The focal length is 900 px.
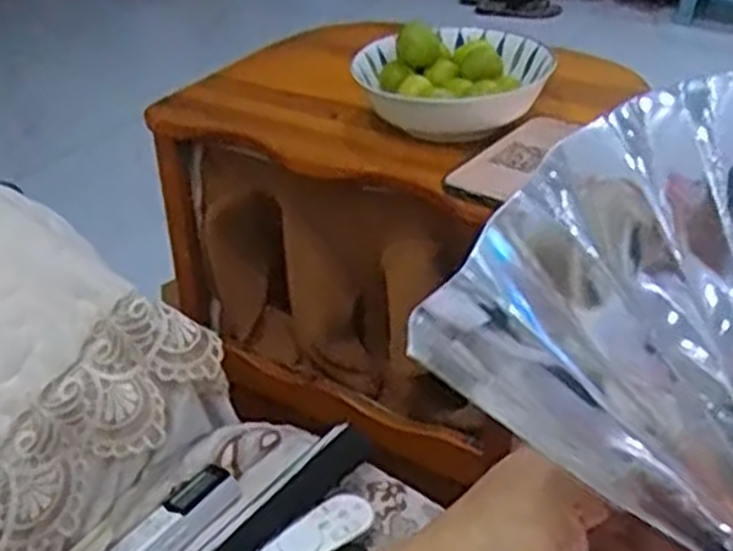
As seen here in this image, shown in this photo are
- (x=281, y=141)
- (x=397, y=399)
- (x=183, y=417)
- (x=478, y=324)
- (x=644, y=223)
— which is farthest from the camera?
(x=397, y=399)

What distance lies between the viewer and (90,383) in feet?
2.08

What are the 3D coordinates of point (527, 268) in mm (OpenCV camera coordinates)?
(55, -2, 308)

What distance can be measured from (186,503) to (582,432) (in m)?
0.44

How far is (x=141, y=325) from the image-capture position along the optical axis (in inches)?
26.87

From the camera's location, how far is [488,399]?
31.5cm

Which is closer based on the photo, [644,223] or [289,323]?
[644,223]

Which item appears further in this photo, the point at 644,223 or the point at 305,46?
the point at 305,46

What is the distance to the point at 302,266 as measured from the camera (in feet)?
3.13

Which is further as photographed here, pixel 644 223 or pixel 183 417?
pixel 183 417

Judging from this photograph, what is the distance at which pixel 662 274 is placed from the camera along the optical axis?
0.33 metres

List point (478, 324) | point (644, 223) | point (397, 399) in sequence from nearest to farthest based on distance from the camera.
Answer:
point (478, 324), point (644, 223), point (397, 399)

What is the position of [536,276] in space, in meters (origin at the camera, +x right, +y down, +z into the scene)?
(0.058, 0.000, 0.311)

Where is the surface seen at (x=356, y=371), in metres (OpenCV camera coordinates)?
(-0.011, 0.102, 0.959)

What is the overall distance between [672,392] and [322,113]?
1.925ft

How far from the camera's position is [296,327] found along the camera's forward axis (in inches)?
38.88

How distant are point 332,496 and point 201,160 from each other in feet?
1.30

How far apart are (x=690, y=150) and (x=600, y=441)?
113mm

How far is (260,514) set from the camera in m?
0.67

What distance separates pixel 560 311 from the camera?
12.50 inches

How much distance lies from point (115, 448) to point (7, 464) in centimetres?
8.2

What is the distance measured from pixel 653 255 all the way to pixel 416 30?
58.8cm

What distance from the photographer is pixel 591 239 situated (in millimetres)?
319
